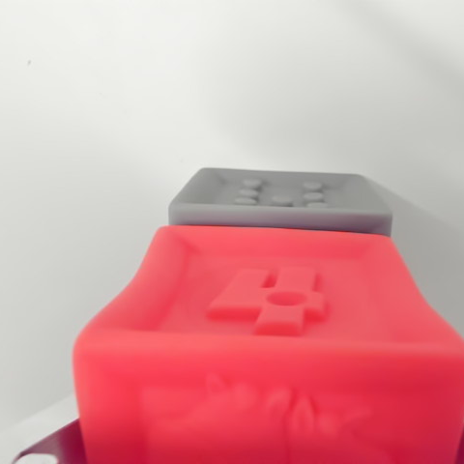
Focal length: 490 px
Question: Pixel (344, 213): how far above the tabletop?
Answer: 5.2 centimetres

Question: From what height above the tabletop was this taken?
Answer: 16.8 centimetres

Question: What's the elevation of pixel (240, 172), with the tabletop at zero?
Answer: 0.0 centimetres

